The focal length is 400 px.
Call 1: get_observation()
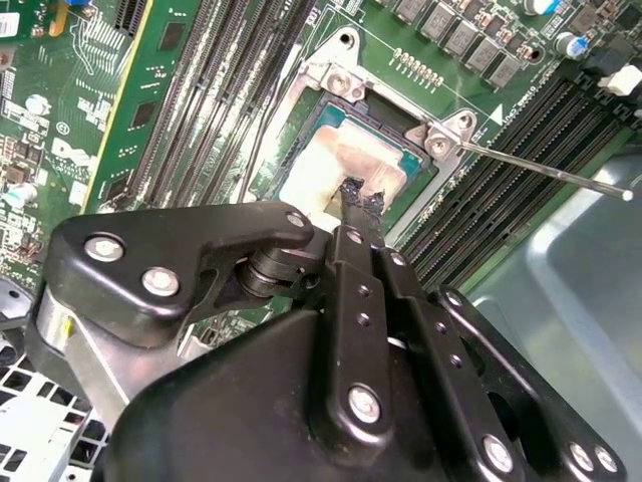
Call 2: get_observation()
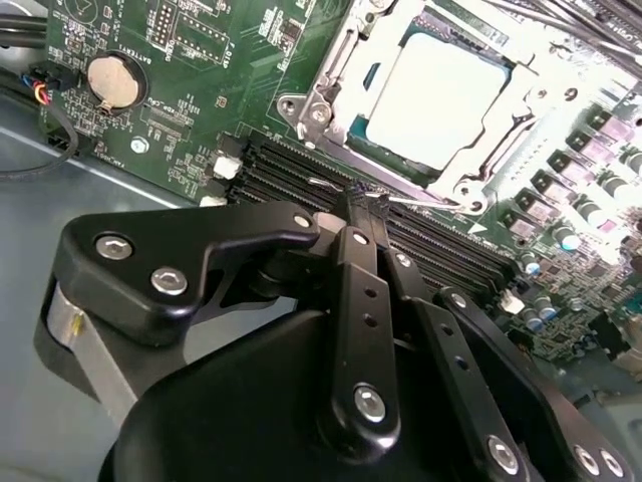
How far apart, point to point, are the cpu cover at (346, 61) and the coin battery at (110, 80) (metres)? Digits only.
0.093
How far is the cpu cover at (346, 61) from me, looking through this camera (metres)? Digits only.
0.146
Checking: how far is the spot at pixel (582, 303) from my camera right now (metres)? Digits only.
0.205
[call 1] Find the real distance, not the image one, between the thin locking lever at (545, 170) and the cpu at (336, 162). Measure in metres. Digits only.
0.074
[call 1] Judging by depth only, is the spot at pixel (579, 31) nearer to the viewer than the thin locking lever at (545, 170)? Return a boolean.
false
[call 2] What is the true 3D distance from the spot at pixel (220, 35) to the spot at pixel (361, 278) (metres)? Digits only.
0.111
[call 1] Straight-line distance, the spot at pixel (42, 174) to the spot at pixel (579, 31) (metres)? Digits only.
0.221
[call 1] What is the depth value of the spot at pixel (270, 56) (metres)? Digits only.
0.145
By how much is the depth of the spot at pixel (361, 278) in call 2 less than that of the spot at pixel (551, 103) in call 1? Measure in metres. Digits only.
0.051
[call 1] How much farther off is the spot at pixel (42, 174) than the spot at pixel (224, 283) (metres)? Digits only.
0.070
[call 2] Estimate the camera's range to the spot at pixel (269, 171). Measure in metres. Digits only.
0.174
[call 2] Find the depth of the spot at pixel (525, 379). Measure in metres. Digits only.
0.094
